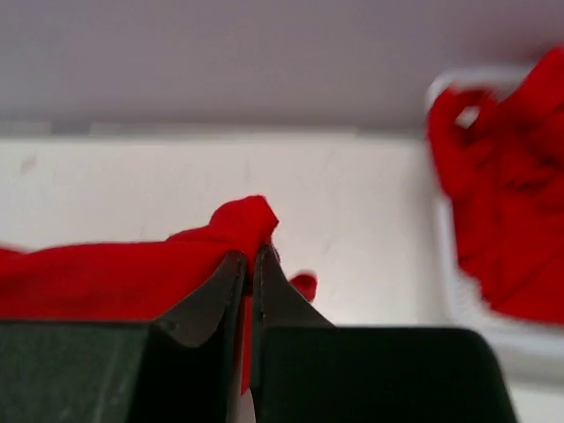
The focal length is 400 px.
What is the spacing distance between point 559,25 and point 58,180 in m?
0.722

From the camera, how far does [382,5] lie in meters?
0.452

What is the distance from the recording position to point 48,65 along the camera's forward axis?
22.26 inches

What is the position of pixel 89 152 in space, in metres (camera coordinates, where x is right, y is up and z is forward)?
(-0.324, 0.100, 0.659)

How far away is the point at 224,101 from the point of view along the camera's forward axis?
1.965ft

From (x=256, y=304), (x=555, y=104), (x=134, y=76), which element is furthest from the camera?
(x=134, y=76)

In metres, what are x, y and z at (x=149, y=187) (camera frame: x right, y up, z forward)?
(-0.205, 0.037, 0.611)

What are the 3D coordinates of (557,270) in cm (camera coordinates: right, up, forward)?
(31.4, -6.8, 45.8)

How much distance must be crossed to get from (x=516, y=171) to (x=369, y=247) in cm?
20.3

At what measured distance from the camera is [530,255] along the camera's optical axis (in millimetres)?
462

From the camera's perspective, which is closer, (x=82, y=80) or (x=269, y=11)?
(x=269, y=11)

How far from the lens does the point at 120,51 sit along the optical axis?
53.3 cm

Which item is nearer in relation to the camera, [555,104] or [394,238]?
[555,104]

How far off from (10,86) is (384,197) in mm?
601

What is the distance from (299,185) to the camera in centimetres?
58.9

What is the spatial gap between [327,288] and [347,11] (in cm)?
33.3

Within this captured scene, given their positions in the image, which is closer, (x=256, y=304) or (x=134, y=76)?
(x=256, y=304)

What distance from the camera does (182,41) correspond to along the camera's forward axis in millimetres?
513

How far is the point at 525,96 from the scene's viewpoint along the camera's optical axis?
0.449 metres

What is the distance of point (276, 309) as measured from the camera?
0.086 m

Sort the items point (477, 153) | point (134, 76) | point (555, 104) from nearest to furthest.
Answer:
point (555, 104)
point (477, 153)
point (134, 76)

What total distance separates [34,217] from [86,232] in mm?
100

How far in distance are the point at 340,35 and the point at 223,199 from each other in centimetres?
27.5
